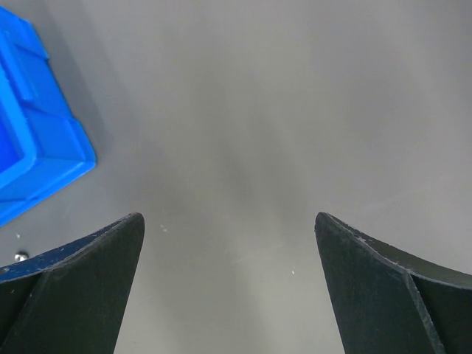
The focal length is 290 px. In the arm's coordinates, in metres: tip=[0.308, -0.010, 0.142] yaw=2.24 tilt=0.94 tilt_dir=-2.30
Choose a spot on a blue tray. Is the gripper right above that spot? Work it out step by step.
Blue tray: pixel (46, 150)
Spot straight below the gripper: (260, 207)
Offset right in the image ≈ -0.176 m
Offset up in the image ≈ 0.047 m
Image right, in the arm's axes = (cos(yaw), sin(yaw)) = (cos(2.24), sin(2.24)) = (-0.620, 0.784)
Image up, in the arm's axes = (-sin(yaw), cos(yaw)) = (-0.784, -0.620)
Move = offset right × image right + offset up × image up = -0.176 × (-0.620, 0.784) + 0.047 × (-0.784, -0.620) = (0.072, -0.167) m
Goal = tip + move = (0.308, -0.010) + (0.072, -0.167) = (0.380, -0.177) m
Distance to move = √(0.072² + (-0.167)²) = 0.182 m
Lined up (within 0.02 m)? 0.182 ≥ 0.02, so no
